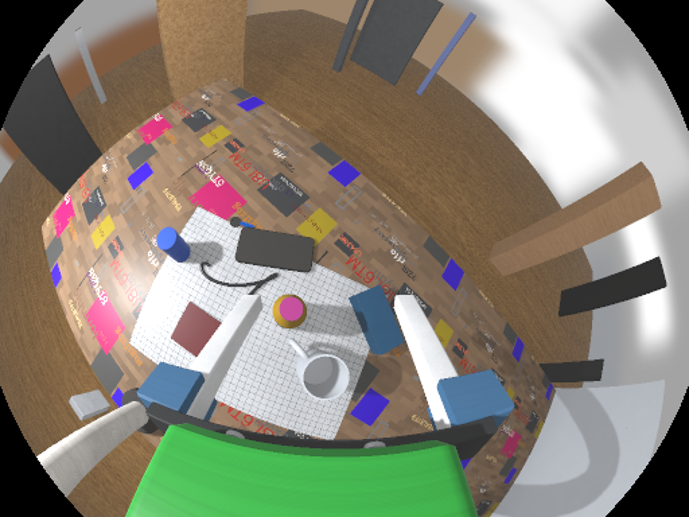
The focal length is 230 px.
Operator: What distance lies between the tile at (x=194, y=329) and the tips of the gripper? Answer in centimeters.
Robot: 33
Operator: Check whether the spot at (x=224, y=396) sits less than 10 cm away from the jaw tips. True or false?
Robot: false
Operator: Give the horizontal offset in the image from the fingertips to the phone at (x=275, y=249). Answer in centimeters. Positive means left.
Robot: 11
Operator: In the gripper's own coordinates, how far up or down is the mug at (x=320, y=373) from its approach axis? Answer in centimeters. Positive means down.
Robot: 24
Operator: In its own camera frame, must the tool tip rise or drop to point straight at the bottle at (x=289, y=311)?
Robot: down
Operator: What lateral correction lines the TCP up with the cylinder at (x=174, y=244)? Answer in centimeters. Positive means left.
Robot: 26
